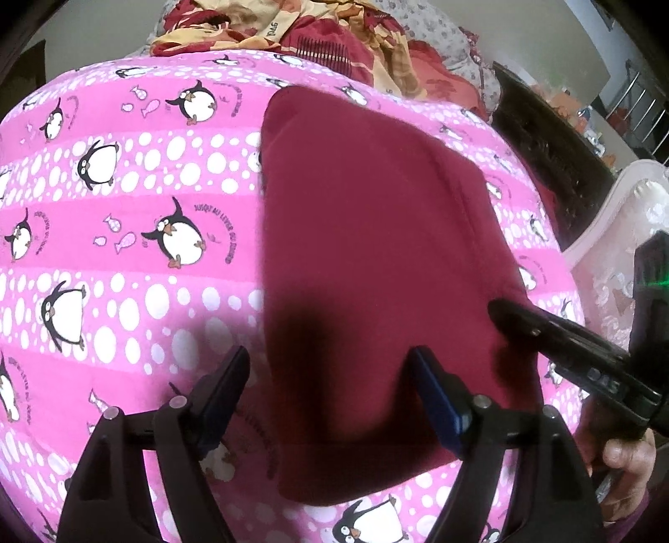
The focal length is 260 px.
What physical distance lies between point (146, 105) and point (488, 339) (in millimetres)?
341

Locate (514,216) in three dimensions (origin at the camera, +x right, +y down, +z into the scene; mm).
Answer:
(271, -93, 301)

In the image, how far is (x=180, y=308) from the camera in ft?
0.471

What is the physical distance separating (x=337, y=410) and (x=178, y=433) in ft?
0.228

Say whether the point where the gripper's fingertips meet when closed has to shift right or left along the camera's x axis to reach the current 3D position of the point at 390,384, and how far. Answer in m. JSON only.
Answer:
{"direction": "right", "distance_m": 0.028}

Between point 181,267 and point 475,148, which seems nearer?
point 181,267

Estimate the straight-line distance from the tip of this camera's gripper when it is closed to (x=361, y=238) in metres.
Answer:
0.058

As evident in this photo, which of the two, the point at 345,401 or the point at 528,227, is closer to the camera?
the point at 345,401

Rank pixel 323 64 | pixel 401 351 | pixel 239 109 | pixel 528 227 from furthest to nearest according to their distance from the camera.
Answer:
pixel 323 64
pixel 528 227
pixel 239 109
pixel 401 351

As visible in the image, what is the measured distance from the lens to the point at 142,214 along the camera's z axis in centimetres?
15.9

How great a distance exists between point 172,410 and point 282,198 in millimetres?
120

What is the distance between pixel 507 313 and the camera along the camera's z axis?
131 millimetres

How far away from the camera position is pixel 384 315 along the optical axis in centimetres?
12.0

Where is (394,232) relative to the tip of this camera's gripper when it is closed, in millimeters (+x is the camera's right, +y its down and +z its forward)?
(35, -61, 8)

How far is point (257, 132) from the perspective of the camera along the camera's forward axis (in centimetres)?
19.1

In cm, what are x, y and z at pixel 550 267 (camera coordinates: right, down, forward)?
(33.2, -1.9, 28.2)

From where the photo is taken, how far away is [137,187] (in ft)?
0.534

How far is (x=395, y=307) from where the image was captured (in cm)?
12.3

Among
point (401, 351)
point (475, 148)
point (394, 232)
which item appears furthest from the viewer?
point (475, 148)

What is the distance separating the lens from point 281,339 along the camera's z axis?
4.69 inches

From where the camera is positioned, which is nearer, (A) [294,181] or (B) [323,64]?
(A) [294,181]

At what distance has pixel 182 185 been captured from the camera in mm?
173

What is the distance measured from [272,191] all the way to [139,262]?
11.0 cm

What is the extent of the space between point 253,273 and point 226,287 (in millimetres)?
21

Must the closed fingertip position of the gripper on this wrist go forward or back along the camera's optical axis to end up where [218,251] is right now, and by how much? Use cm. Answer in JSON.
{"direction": "forward", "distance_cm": 3.7}

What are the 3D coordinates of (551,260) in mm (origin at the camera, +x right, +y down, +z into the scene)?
(342, -30, 288)

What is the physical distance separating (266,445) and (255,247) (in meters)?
0.131
